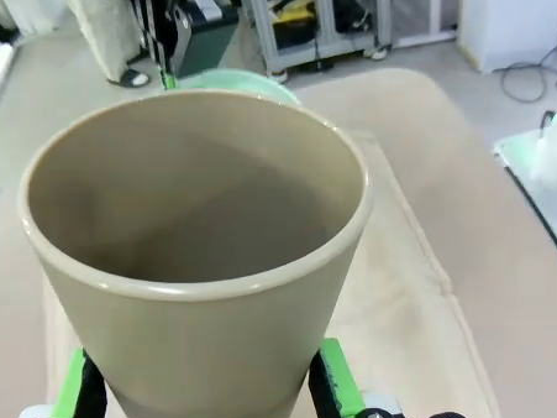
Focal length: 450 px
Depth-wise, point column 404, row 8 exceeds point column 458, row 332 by 2.119 m.
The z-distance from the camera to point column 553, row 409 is 0.280 m.
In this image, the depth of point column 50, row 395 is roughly 0.339 m.
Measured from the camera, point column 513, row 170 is 0.601 m away.
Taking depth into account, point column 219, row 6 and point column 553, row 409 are 0.361 m apart.
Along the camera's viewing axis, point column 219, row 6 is 0.207 m out.
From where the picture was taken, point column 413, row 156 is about 0.461 m away.
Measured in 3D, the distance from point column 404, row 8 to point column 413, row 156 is 2.385 m.
